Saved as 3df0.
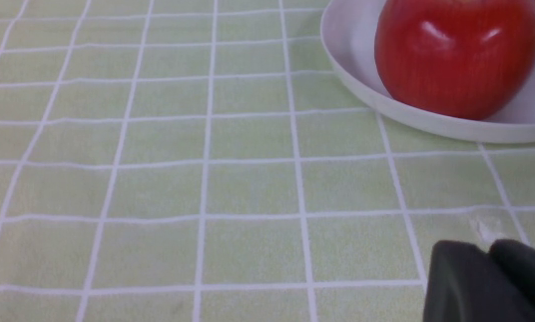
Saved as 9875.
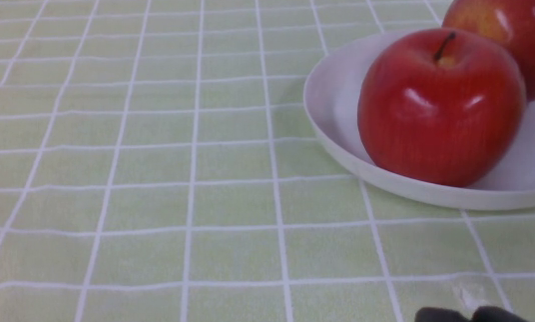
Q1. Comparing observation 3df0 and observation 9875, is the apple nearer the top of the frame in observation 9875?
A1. no

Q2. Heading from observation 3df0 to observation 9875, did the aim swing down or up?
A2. up

